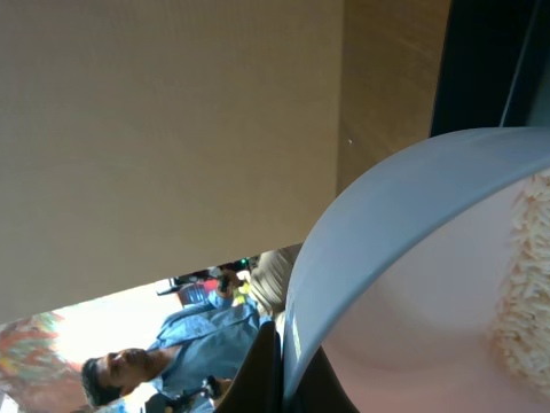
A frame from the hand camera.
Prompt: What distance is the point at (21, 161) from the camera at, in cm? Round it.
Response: 35 cm

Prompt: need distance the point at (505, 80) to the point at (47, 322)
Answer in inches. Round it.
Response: 130 in

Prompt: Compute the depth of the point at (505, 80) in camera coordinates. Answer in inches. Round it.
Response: 7 in

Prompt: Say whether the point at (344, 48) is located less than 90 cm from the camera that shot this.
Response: yes

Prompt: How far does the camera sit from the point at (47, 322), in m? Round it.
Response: 2.80 m

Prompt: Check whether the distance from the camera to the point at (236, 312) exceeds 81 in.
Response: no

